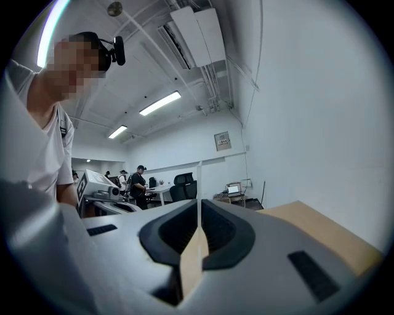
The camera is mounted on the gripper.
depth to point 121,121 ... 9.3 feet.
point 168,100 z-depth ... 5.9 feet.
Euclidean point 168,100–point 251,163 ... 8.6 feet.
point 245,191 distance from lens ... 7.8 feet.
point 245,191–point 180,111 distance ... 10.4 feet.
